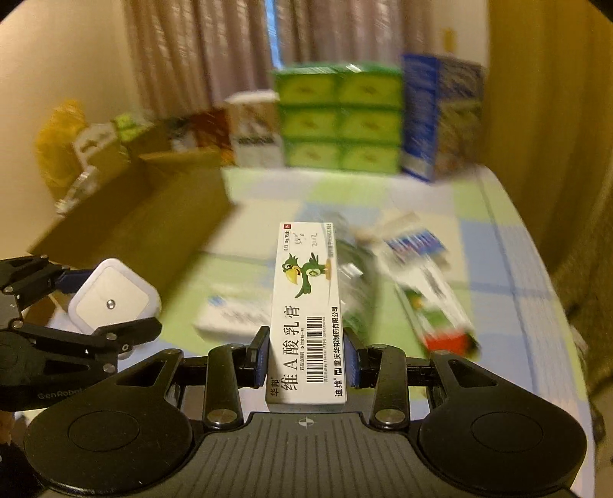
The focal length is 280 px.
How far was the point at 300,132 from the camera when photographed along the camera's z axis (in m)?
0.587

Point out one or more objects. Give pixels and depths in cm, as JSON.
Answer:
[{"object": "long white ointment box", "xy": [307, 307], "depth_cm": 13.7}, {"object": "white medicine box", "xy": [234, 314], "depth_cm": 31.8}, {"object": "open cardboard box", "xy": [153, 215], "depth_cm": 33.6}, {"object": "blue carton", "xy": [441, 115], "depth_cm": 46.4}]

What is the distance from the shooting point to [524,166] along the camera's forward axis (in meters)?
0.579

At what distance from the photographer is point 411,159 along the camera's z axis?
564mm

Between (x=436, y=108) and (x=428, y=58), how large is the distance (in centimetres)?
10.3

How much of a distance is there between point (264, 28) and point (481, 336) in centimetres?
160.1

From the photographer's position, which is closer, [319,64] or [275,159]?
[319,64]

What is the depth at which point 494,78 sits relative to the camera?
0.466 metres

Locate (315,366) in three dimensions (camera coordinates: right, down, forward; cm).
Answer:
(0.4, 4.4, 11.9)

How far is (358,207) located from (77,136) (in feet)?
4.813

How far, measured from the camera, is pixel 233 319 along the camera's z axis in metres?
0.313

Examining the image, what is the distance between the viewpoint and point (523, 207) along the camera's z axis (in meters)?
0.656

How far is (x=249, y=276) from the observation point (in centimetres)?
40.3

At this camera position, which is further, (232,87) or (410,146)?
(232,87)

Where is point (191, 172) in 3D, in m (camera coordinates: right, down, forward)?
(-0.176, -0.141, 0.402)

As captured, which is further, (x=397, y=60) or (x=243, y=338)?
(x=397, y=60)

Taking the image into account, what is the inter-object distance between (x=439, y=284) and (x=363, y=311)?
96 millimetres

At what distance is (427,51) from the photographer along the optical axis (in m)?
1.024
